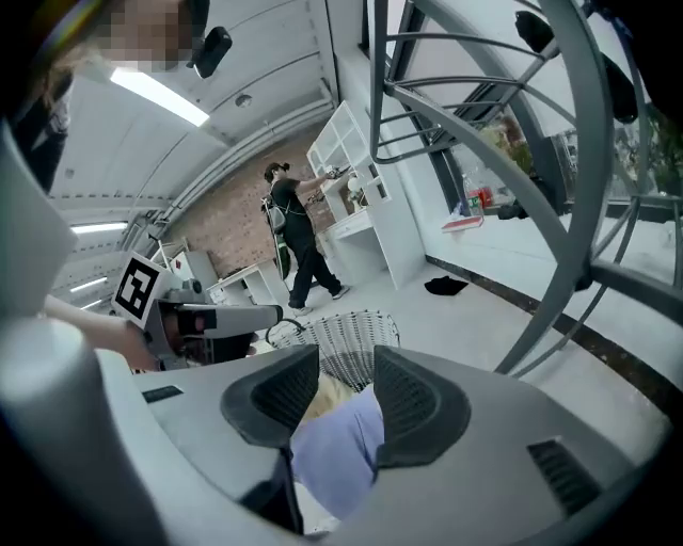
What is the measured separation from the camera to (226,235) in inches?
107.57

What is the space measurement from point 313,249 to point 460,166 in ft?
5.315

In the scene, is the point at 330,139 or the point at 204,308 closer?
the point at 204,308

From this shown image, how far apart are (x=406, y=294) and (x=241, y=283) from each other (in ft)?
9.332

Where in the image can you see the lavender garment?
(336, 448)

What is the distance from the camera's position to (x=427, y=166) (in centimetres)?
123.2

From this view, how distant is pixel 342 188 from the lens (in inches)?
90.15

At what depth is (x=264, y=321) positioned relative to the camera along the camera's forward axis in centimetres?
14.7

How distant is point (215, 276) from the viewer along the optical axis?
2.838 metres

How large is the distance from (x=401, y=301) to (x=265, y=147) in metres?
3.150

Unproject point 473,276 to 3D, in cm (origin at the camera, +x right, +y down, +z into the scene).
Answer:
(88.2, 5.4, 92.2)

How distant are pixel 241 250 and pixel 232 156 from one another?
65.45 inches

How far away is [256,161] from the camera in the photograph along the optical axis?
2.396m

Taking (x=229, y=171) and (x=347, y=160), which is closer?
(x=347, y=160)

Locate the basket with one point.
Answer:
[352, 353]

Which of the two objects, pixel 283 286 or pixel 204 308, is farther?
pixel 283 286

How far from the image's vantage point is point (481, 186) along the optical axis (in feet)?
3.342

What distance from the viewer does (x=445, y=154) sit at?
1145 mm

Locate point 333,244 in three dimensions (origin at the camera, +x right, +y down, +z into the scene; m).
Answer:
(-0.099, -0.284, 1.899)
